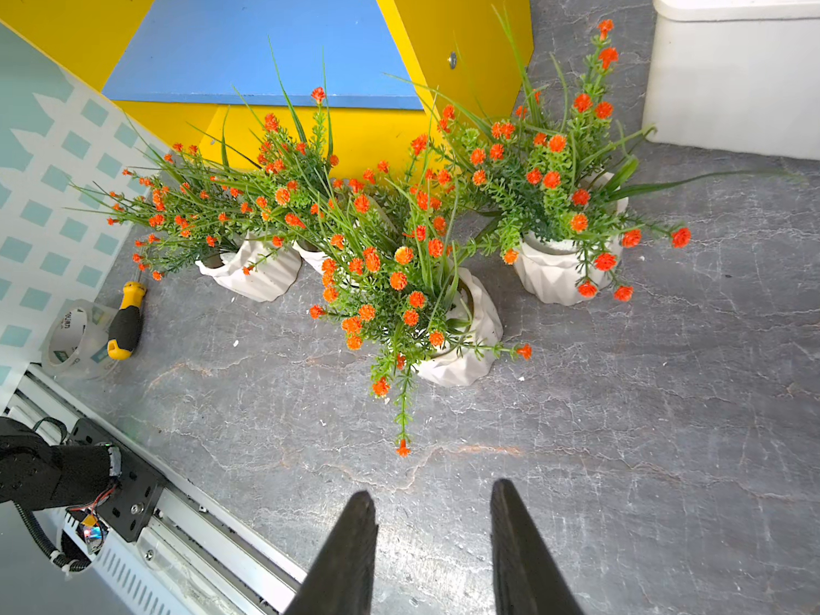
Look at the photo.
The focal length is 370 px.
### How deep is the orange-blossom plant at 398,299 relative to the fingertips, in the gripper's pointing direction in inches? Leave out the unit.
5.4

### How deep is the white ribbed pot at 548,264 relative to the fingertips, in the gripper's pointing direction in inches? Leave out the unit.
7.5

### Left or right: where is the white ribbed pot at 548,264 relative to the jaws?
right

